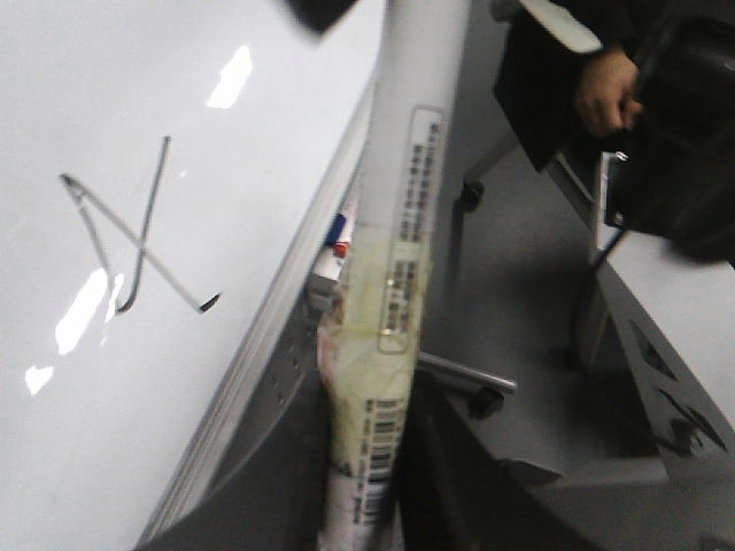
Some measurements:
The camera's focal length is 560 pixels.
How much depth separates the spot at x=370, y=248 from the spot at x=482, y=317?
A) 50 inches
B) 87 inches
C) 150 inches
A
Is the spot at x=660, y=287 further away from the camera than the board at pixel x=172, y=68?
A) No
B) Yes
B
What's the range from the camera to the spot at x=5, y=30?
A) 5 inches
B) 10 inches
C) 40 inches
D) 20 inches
B
